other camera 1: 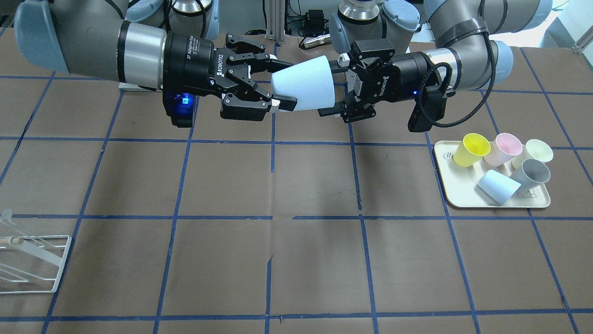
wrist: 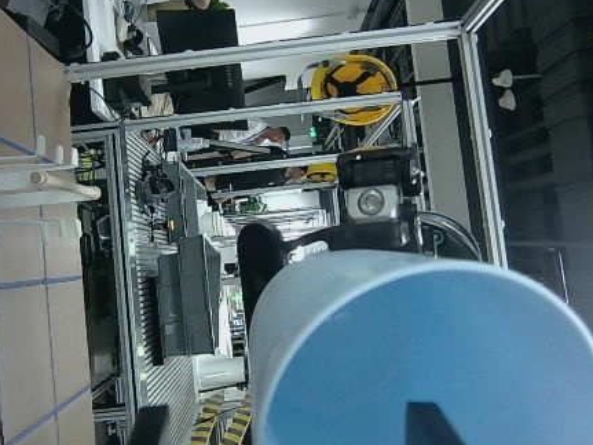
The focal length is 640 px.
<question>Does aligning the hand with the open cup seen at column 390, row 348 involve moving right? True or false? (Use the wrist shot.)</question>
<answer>true</answer>
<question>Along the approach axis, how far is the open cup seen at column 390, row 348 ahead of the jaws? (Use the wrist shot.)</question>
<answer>Around 65 mm forward.</answer>
